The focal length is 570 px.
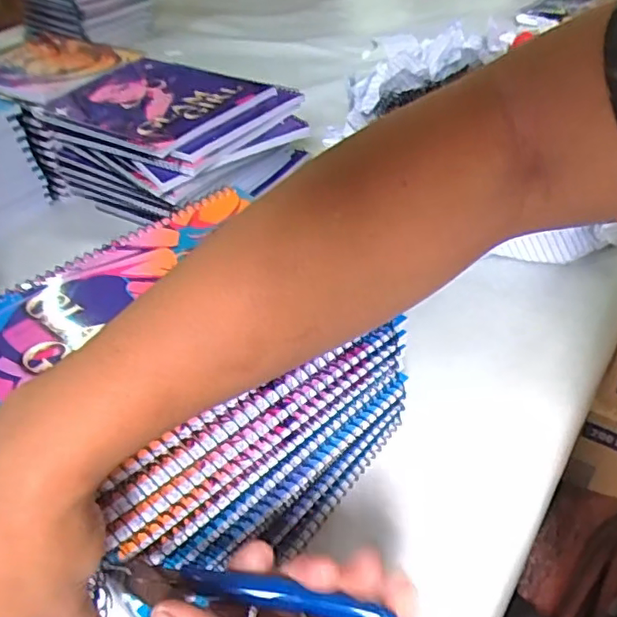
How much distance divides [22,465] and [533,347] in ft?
1.147

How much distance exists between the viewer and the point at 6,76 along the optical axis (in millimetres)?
635

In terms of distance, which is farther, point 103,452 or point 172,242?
point 172,242

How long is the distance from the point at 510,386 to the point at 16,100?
56.1 cm

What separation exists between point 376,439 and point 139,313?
20.9cm

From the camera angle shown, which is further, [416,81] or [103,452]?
[416,81]

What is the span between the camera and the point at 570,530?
0.436 metres

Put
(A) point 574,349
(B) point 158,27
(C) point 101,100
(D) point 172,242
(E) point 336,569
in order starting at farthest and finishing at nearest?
1. (B) point 158,27
2. (C) point 101,100
3. (A) point 574,349
4. (D) point 172,242
5. (E) point 336,569

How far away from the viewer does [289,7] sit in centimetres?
113.5

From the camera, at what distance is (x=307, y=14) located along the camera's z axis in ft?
3.583

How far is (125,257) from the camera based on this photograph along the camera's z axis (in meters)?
0.349

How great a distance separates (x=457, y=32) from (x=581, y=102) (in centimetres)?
50.5

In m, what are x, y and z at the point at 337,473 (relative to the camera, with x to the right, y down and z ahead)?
(0.017, 0.098, 0.338)

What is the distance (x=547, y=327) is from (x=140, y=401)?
0.342 meters

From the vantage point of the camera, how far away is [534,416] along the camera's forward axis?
37.8 centimetres

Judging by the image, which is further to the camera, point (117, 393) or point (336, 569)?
point (336, 569)

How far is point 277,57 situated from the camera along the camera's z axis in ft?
3.203

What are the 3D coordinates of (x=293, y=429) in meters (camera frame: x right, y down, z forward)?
(-0.008, 0.063, 0.298)

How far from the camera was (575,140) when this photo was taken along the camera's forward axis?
0.630 feet

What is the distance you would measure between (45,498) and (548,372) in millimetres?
337

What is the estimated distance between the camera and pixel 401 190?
0.640 feet

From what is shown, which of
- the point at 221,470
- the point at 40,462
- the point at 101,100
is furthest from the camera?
the point at 101,100

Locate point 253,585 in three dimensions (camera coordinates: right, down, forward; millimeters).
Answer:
(-23, 114, 234)
